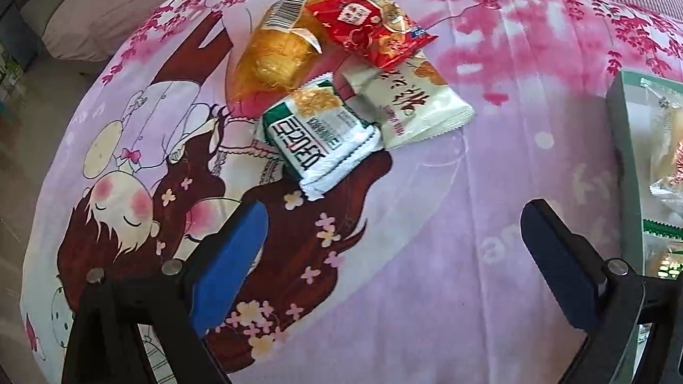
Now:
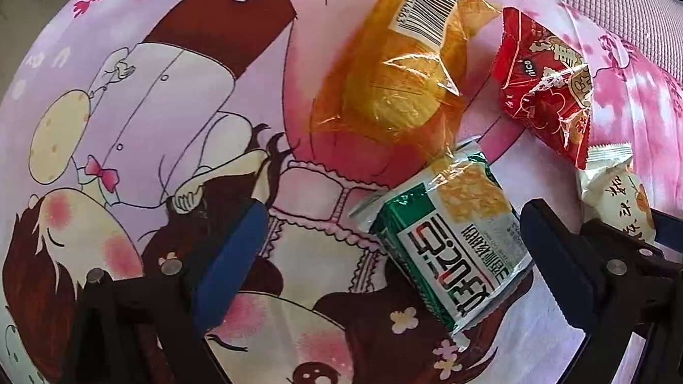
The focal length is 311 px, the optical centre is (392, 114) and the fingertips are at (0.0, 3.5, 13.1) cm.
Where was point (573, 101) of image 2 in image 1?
[383, 29]
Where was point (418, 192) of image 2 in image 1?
[281, 107]
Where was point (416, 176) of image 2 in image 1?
[282, 100]
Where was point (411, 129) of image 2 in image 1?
[285, 79]
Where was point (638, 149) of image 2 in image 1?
[514, 55]
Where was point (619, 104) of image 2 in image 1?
[489, 27]
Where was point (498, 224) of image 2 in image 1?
[331, 113]
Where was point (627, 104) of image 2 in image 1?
[500, 24]
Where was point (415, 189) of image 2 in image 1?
[279, 106]
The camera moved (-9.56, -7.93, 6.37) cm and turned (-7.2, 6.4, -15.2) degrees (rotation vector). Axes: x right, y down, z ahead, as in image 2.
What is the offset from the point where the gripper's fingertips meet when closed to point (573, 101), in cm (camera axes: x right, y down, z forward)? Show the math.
Match in image 1: (383, 29)
Lens distortion: too large to triangulate
Estimated depth ~ 14.0 cm
Right of the camera ~ 9.3 cm
Down from the camera ~ -0.6 cm
From the fingertips = (right, down, depth) - fingertips = (9.3, -0.6, 14.0) - (0.0, 3.5, 13.1) = (9.3, -4.1, 0.9) cm
Between the fingers? no
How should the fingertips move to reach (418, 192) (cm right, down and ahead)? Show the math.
Match in image 1: (281, 107)
Lens distortion: small
Corrected for the turn = (281, 107) rotated by (7.2, -6.4, 15.2) degrees = (250, 31)
Disparity in x = 250 - 418 = -168 px
Pixels from centre = 250 - 392 = -142 px
Depth = (focal length * move right - pixels from centre * move ahead) / disparity = (311 * (-9.56) - (-142) * 6.37) / (-168) = (-2973.16 - (-904.54)) / (-168) = -2068.62 / (-168) = 12.3 cm
Right of the camera = (x - centre x) * depth / focal length = (418 - 392) * 12.3 / 311 = 1.0 cm
Down from the camera = (y - centre y) * depth / focal length = (192 - 114) * 12.3 / 311 = 3.1 cm
From the fingertips = (right, down, depth) - fingertips = (1.0, 3.1, 12.3) - (0.0, 3.5, 13.1) = (1.0, -0.4, -0.8) cm
Between the fingers? yes
